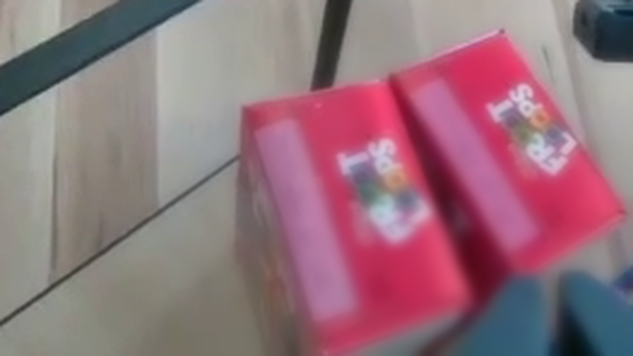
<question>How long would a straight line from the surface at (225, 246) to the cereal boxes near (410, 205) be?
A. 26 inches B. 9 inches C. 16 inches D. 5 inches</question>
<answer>D.</answer>
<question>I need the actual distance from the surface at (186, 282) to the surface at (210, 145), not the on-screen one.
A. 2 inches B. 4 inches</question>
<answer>B.</answer>
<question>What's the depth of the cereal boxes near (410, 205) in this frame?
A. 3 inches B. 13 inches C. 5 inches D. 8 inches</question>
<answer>D.</answer>
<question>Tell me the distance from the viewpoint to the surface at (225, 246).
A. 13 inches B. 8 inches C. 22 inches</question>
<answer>A.</answer>
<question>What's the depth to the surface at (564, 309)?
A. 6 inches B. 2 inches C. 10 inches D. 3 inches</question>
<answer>D.</answer>
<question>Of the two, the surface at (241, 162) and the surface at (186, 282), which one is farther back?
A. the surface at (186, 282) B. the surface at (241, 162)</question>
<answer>A.</answer>
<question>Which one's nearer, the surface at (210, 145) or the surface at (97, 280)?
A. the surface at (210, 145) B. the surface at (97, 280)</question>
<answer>B.</answer>
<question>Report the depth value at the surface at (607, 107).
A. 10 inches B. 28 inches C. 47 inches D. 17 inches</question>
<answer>D.</answer>
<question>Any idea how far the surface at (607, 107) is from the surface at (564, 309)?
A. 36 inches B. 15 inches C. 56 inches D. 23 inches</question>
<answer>B.</answer>
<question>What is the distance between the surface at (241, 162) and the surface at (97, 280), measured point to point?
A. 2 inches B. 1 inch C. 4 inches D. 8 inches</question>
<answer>C.</answer>
